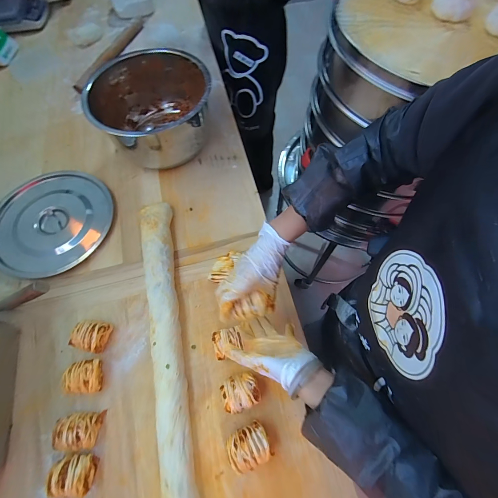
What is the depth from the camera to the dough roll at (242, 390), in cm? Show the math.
Edge pixels: (221, 398), (259, 388)
Physical size across the line of sight ≈ 7.0 cm
Size in pixels = √((259 − 221)² + (398 − 388)²) = 39 px
Focal length ≈ 280 px
Distance from the camera = focal length × physical size ÷ size in pixels = 280 × 7.0 ÷ 39 = 50.3 cm
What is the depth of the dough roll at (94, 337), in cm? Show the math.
Edge pixels: (72, 330), (109, 341)
Physical size across the line of sight ≈ 7.6 cm
Size in pixels = √((109 − 72)² + (341 − 330)²) = 39 px
Distance from the camera = focal length × physical size ÷ size in pixels = 280 × 7.6 ÷ 39 = 54.6 cm
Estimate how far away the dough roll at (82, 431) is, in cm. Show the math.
Edge pixels: (53, 429), (101, 429)
Physical size across the line of sight ≈ 8.2 cm
Size in pixels = 101 − 53 = 48 px
Distance from the camera = focal length × physical size ÷ size in pixels = 280 × 8.2 ÷ 48 = 47.8 cm
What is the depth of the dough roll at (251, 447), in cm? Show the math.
Edge pixels: (228, 458), (268, 437)
Physical size across the line of sight ≈ 7.5 cm
Size in pixels = √((268 − 228)² + (458 − 437)²) = 45 px
Distance from the camera = focal length × physical size ÷ size in pixels = 280 × 7.5 ÷ 45 = 46.7 cm
